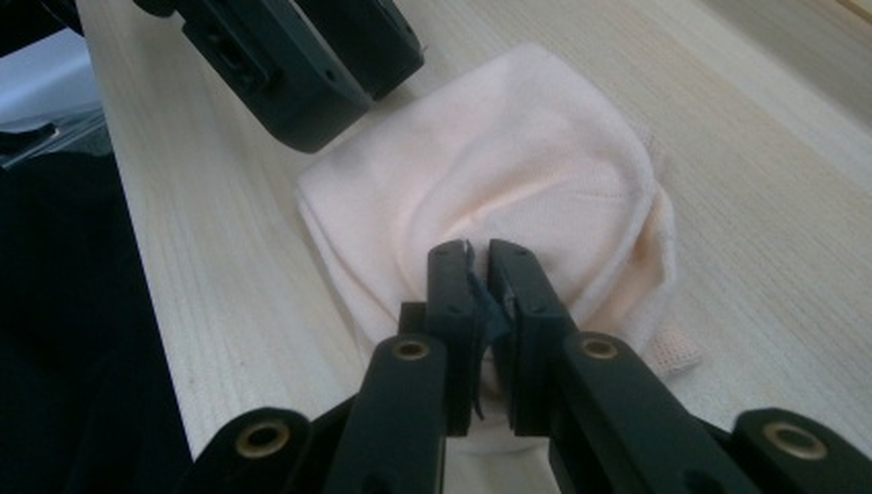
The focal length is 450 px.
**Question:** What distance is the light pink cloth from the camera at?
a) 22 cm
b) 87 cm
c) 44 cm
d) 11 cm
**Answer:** d

